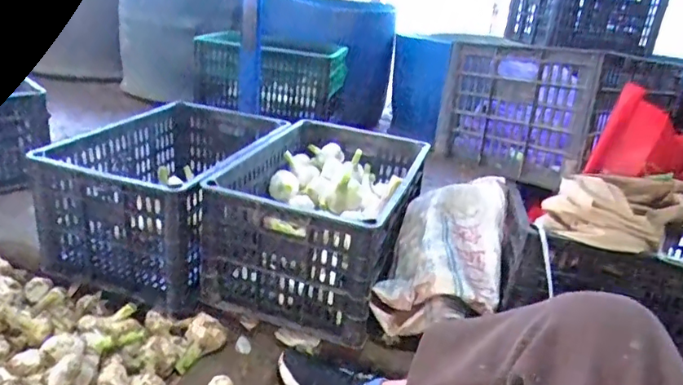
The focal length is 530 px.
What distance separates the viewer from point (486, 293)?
2.817 ft

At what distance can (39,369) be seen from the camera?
746mm

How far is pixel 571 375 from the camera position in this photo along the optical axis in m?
0.470

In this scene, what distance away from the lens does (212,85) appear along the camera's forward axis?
1782mm

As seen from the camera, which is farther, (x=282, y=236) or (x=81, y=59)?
(x=81, y=59)

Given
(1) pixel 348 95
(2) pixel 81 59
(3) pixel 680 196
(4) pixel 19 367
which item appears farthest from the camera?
(2) pixel 81 59

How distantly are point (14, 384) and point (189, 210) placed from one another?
1.106 ft

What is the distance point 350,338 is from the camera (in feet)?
2.895

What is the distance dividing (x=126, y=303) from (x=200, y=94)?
1078 mm

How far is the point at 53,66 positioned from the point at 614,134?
2073 mm

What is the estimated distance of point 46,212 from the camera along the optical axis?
3.000 ft

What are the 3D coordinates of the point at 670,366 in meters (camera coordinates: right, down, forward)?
(0.281, 0.149, 0.454)

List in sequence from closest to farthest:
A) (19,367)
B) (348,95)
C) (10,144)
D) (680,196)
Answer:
1. (19,367)
2. (680,196)
3. (10,144)
4. (348,95)

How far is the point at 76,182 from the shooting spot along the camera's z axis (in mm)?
863

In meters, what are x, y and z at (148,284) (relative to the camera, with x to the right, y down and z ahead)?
(-0.335, 0.159, 0.924)

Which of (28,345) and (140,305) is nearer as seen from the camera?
(28,345)

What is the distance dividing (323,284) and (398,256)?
180 mm

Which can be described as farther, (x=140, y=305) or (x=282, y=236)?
(x=140, y=305)

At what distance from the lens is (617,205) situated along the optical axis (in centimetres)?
79.1

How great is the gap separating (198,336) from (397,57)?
162.5 centimetres

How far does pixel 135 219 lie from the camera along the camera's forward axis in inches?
34.09

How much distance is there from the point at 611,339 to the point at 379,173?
0.825 meters

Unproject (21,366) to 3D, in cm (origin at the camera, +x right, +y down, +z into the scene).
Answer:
(-44.5, 24.2, 74.0)
